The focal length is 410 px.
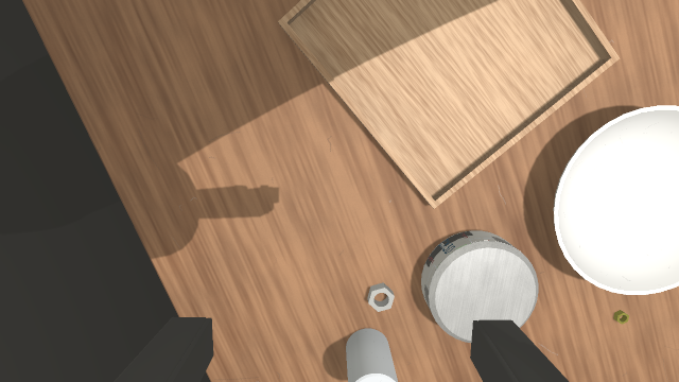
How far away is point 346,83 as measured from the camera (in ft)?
1.03

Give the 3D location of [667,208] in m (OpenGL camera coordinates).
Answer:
(0.266, -0.014, -0.335)

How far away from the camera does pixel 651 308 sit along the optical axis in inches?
14.12

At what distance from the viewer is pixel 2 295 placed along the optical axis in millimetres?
585

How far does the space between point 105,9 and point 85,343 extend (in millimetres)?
614

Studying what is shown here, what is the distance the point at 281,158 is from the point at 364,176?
0.07 metres

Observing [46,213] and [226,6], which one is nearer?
[226,6]

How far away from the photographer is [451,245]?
0.32 meters

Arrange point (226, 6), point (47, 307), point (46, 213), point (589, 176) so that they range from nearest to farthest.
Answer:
point (226, 6)
point (589, 176)
point (47, 307)
point (46, 213)

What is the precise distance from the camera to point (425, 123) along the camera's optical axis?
1.050ft

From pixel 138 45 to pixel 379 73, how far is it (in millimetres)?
180

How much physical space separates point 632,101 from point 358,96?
21.5cm

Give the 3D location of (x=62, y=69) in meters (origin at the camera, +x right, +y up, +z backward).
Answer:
(-0.207, 0.091, -0.309)

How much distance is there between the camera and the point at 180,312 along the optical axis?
350 mm

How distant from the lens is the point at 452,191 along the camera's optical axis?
0.32 m

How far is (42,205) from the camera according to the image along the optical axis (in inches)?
28.28
